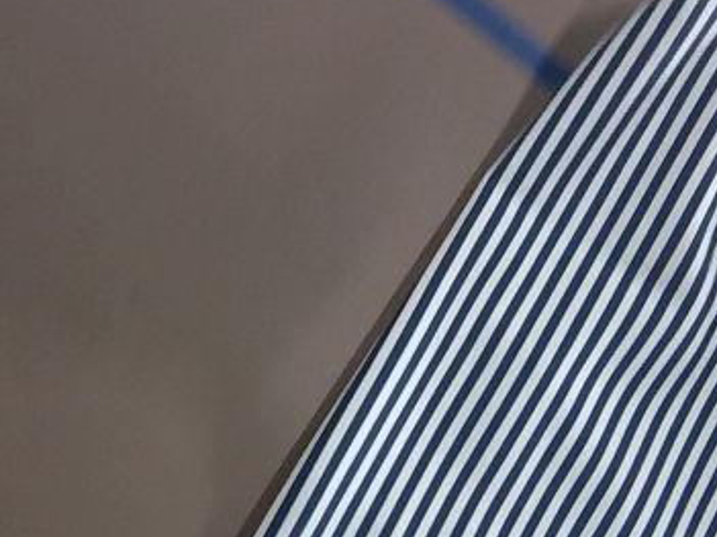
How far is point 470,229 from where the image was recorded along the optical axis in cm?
28.9

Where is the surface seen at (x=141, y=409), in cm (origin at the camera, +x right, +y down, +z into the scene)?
(-6.1, 4.0, 26.3)

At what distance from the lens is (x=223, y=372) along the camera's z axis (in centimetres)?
26.9

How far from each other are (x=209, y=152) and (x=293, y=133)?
2.5cm

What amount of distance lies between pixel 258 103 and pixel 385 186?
4.5cm

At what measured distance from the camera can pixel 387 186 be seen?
0.942 ft

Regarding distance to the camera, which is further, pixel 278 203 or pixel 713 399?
pixel 713 399

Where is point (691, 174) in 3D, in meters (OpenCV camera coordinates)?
(0.104, -0.029, 0.303)

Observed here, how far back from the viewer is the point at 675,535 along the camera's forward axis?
29.2 cm

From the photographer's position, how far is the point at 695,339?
0.301 metres

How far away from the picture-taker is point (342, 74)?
0.950ft

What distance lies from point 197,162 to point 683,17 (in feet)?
0.527

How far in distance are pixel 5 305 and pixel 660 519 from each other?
0.205 m

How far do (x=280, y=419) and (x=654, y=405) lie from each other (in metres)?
0.118

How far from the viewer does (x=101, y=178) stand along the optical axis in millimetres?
272

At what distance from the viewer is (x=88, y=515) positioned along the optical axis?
25.6 cm

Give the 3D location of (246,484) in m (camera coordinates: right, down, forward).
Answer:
(-0.032, 0.061, 0.265)

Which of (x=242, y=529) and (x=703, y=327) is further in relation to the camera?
(x=703, y=327)

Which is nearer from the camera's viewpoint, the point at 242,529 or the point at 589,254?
the point at 242,529

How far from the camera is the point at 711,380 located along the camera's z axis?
30.2 centimetres

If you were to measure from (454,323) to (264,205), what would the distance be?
0.218ft
